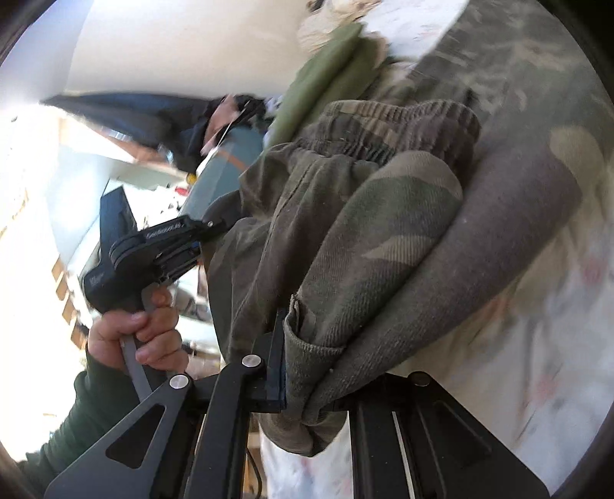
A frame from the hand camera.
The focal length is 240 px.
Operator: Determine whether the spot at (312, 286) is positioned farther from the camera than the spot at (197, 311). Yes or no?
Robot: no
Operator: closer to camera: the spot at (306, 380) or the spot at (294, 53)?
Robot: the spot at (306, 380)
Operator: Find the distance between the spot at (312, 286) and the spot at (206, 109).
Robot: about 1190 mm
